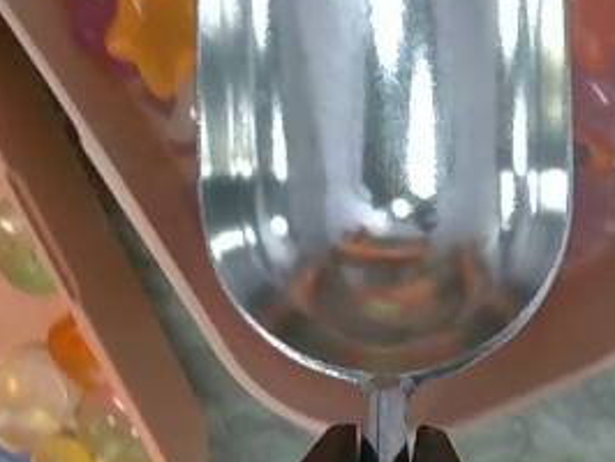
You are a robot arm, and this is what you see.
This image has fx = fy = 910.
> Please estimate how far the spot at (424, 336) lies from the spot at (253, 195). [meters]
0.033 meters
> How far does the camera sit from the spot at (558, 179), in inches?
5.5 inches
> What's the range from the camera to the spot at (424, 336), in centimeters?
13.7 centimeters
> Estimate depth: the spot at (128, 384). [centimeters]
17.3 centimeters
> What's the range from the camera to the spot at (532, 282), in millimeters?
137 millimeters
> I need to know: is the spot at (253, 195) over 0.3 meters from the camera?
Nope
